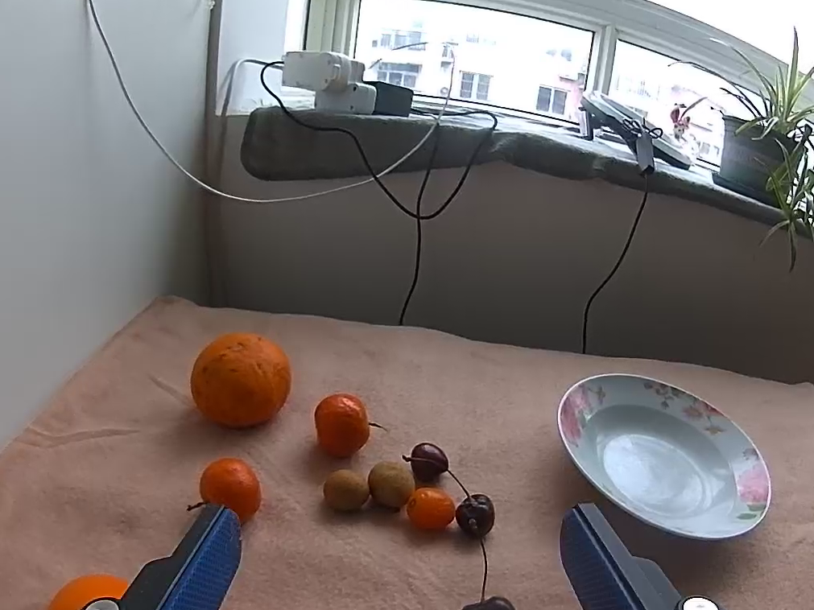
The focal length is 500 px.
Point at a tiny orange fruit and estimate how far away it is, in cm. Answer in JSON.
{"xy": [340, 418], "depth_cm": 31.3}
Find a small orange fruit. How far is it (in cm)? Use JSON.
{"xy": [229, 480], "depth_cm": 25.5}
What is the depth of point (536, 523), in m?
0.29
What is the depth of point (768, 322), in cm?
59.9
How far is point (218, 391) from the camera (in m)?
0.31
